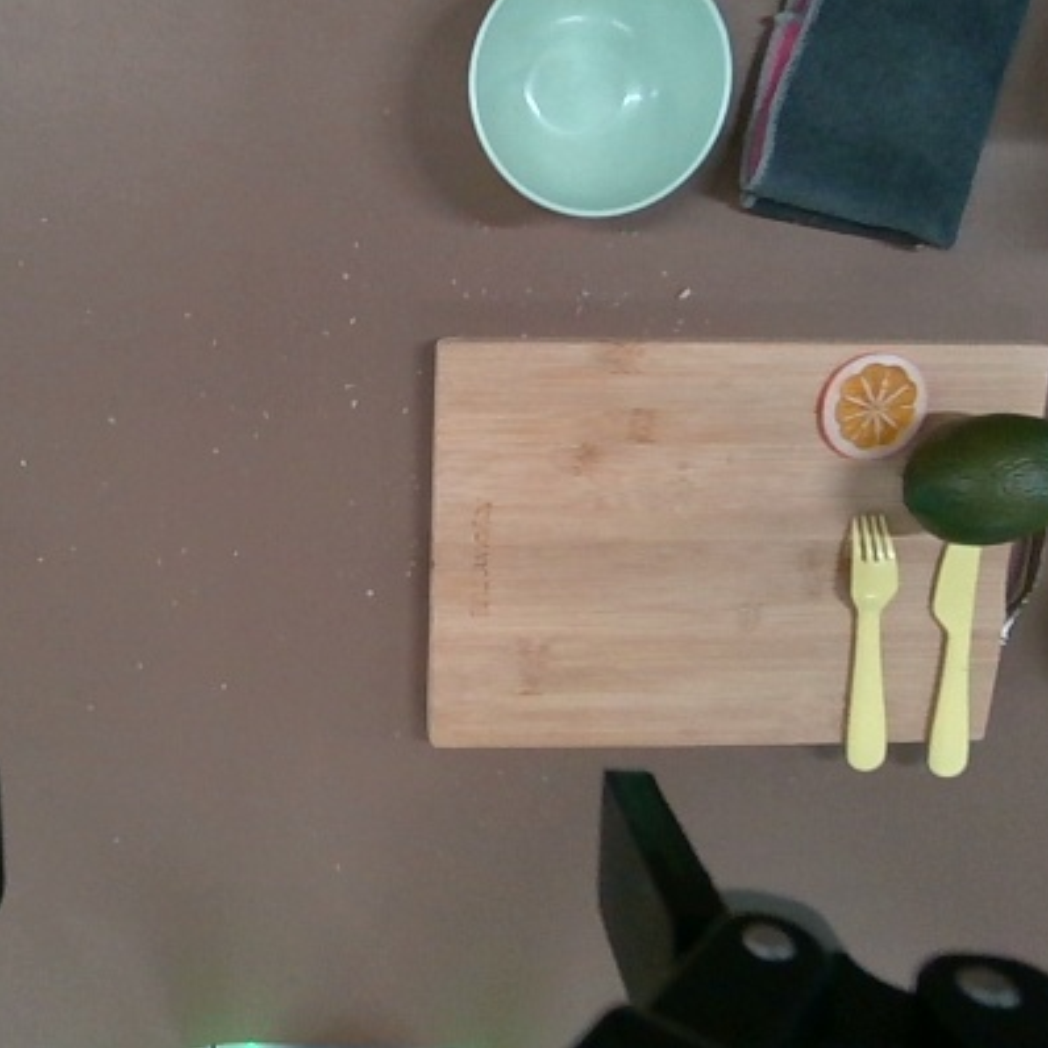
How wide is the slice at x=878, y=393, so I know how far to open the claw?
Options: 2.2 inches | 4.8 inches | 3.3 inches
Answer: 2.2 inches
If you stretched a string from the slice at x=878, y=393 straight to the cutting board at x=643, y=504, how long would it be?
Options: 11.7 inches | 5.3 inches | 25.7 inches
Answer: 5.3 inches
